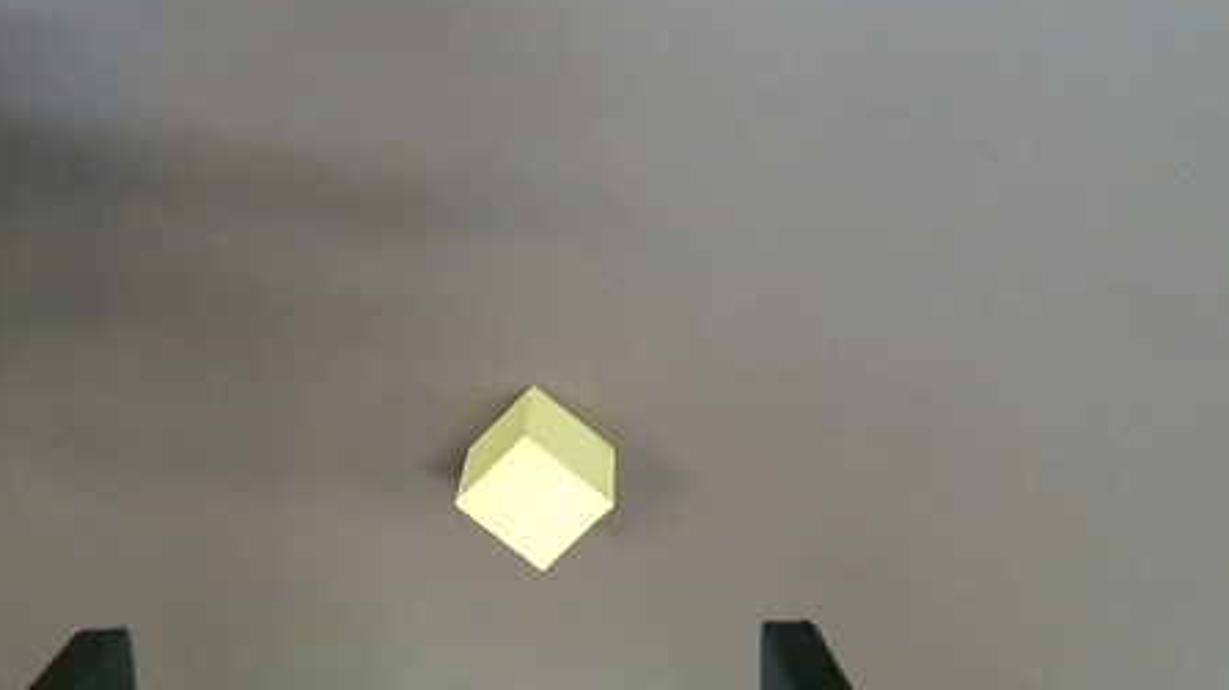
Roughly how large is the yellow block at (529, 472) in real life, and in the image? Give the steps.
Real size: about 8.1 cm
Endpoints: (481, 434), (592, 521)
Apparent size = sqrt((592 - 481)^2 + (521 - 434)^2) = 141 px
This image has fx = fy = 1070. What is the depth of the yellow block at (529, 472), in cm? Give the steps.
Depth = focal length * real size / apparent size = 1070 * 8.1 / 141 = 61.5 cm
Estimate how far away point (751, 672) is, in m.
0.673
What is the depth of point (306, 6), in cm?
54.6
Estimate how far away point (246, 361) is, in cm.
62.2
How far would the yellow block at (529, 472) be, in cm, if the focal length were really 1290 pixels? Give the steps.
Depth = focal length * real size / apparent size = 1290 * 8.1 / 141 = 74.1 cm
